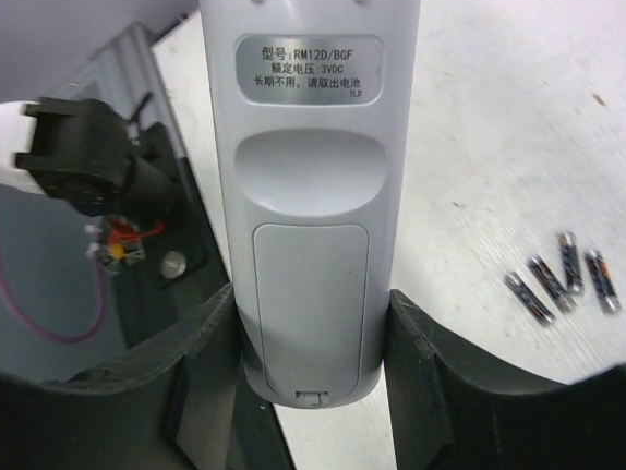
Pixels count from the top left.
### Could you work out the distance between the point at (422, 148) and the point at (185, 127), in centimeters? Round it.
28 cm.

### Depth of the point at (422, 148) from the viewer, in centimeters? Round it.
37 cm.

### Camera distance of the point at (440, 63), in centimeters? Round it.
39 cm.

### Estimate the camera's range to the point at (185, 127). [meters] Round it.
0.51 m.

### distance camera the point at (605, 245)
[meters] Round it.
0.29 m.

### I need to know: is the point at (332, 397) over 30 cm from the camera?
No.

